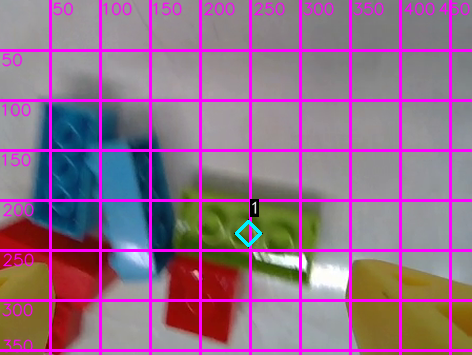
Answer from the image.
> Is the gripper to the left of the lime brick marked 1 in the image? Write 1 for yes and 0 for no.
1
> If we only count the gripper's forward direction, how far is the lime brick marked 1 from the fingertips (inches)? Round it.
3 inches
